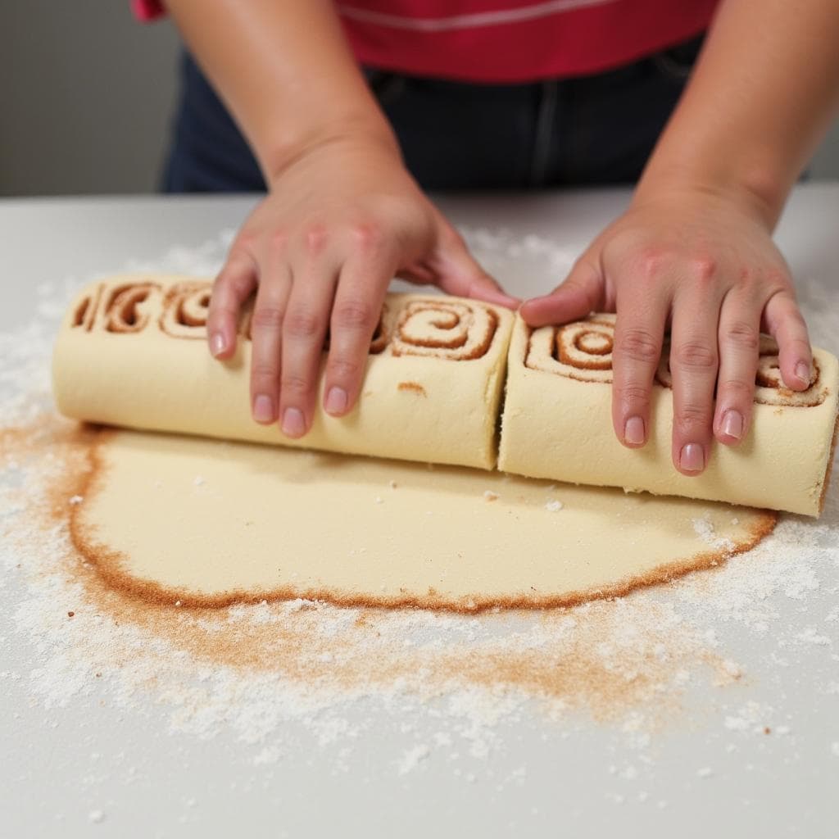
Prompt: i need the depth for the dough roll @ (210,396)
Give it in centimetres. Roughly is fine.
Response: about 79 cm

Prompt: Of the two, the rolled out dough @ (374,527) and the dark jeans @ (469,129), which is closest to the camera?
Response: the rolled out dough

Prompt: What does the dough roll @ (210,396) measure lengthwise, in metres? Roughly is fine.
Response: about 0.22 m

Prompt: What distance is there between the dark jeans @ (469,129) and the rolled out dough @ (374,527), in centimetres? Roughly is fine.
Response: about 34 cm

